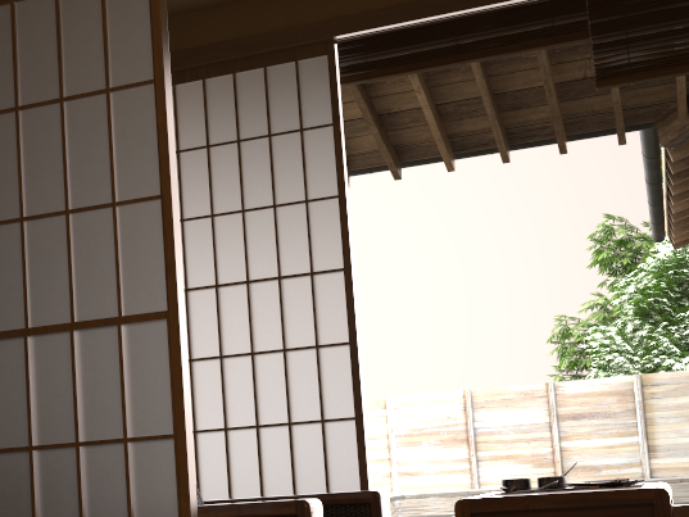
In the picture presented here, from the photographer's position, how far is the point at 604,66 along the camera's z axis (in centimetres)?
431

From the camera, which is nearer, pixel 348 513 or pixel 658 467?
pixel 348 513

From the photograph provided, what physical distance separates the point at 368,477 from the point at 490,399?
6.13 meters

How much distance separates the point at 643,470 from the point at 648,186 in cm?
338

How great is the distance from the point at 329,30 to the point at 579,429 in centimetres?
630

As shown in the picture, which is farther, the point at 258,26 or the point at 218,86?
the point at 218,86

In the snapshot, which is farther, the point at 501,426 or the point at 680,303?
the point at 680,303

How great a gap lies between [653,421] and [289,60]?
6.34 m

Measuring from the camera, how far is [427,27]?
14.8 feet

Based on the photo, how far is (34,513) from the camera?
2.75 metres

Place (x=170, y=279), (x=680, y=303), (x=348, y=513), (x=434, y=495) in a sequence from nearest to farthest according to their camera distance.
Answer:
1. (x=170, y=279)
2. (x=348, y=513)
3. (x=434, y=495)
4. (x=680, y=303)

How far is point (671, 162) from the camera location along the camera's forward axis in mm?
6581

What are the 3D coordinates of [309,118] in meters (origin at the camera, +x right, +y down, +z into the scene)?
(-0.29, -1.14, 9.46)

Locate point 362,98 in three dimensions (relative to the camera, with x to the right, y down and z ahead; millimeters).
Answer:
(80, -759, 5526)

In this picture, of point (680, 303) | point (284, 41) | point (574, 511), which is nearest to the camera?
point (574, 511)

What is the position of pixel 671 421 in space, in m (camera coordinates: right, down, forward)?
(2.76, 1.39, 9.78)

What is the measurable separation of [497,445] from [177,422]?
7768mm

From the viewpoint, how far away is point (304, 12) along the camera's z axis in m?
4.58

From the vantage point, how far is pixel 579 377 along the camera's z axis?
19.2 metres

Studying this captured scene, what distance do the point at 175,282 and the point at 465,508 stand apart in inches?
38.5

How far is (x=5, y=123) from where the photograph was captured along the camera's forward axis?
664 cm

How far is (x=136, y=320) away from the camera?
108 inches

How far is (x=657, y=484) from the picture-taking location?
10.4ft
